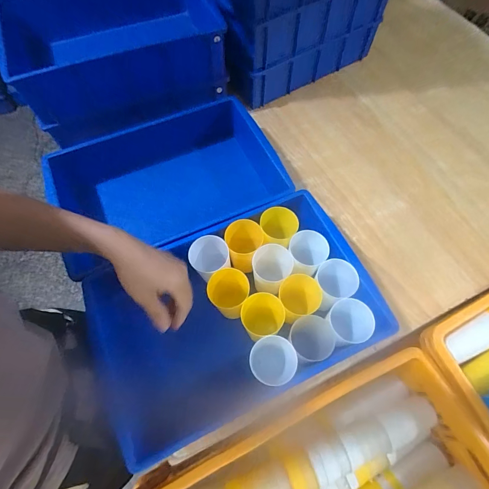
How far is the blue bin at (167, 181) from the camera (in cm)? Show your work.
Edge pixels: (49, 202), (263, 133)
Real size ≈ 45.3 cm
Apparent size = √((263 - 49)² + (202 - 133)²) = 225 px
Focal length ≈ 300 px
Distance = focal length × real size / apparent size = 300 × 45.3 / 225 = 60.4 cm
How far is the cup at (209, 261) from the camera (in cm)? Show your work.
Edge pixels: (192, 267), (226, 243)
Real size ≈ 7.0 cm
Apparent size = √((226 - 192)² + (267 - 243)²) = 42 px
Distance = focal length × real size / apparent size = 300 × 7.0 / 42 = 50.0 cm
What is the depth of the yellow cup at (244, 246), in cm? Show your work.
Edge pixels: (245, 219), (245, 273)
Real size ≈ 9.5 cm
Apparent size = 273 - 219 = 54 px
Distance = focal length × real size / apparent size = 300 × 9.5 / 54 = 52.8 cm
